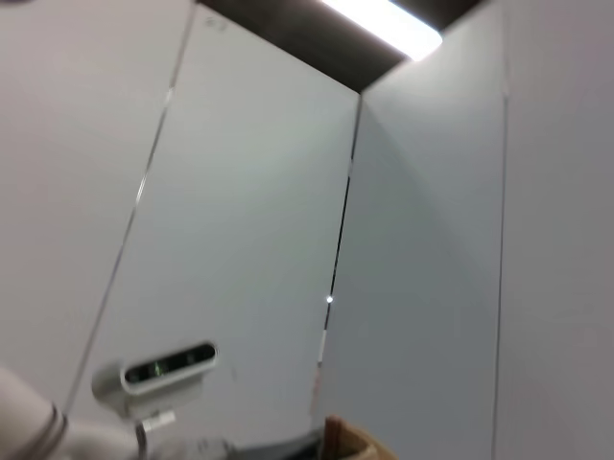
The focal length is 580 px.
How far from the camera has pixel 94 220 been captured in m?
0.879

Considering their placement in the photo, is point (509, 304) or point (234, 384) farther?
point (234, 384)

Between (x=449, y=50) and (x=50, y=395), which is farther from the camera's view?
(x=449, y=50)

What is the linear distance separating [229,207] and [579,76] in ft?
1.886

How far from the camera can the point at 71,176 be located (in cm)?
87.8

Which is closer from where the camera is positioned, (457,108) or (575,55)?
(575,55)

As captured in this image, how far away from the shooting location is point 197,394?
17.15 inches

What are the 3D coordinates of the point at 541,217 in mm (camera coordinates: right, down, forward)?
(290, -18, 745)

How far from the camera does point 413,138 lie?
3.420 feet

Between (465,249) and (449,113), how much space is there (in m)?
0.264

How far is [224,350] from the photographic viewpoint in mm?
941

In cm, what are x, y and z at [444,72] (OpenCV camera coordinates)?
(23.1, -28.1, 103.1)

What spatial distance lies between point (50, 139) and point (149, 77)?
0.673ft

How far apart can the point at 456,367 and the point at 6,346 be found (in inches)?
23.43

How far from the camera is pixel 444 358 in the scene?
0.801 metres

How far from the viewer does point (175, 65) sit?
1.025m

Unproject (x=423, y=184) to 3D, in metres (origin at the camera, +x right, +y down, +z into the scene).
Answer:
(0.184, -0.079, 0.973)

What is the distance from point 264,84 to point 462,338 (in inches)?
24.42

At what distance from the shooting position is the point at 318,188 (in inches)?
44.61

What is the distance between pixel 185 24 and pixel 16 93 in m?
0.332

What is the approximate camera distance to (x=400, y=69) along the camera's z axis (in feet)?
3.805
